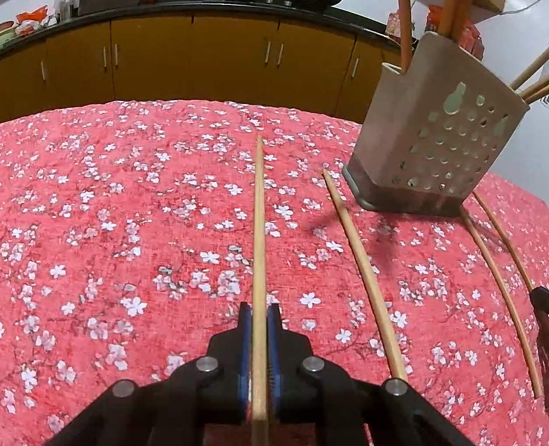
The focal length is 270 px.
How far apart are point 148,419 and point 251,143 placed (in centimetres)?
22.3

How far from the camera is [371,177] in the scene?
0.194 meters

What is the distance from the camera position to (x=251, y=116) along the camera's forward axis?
278 mm

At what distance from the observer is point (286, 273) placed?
0.149 metres

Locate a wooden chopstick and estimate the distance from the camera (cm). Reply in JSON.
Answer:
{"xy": [258, 223], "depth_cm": 16.5}

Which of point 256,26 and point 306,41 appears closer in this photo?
point 256,26

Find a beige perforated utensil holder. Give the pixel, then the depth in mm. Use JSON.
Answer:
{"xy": [435, 135], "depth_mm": 159}

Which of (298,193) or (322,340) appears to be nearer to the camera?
(322,340)

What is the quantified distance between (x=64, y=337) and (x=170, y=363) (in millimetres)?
57

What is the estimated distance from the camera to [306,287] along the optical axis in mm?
144

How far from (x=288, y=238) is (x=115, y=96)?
4.438ft

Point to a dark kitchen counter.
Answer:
(214, 0)

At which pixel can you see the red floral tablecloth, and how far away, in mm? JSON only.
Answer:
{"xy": [83, 246], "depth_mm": 131}

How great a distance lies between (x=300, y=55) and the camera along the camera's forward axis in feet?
3.587

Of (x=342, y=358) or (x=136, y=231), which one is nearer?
(x=342, y=358)

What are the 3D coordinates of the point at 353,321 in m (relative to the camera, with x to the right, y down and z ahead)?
(0.043, 0.052, 0.134)

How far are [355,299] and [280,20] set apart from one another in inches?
49.07

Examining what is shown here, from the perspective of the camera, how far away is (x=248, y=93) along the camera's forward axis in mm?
1213

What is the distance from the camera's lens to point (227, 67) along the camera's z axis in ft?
3.586

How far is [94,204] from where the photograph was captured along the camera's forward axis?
156mm

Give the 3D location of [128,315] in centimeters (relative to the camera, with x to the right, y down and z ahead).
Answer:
(-7.0, 4.4, 11.1)
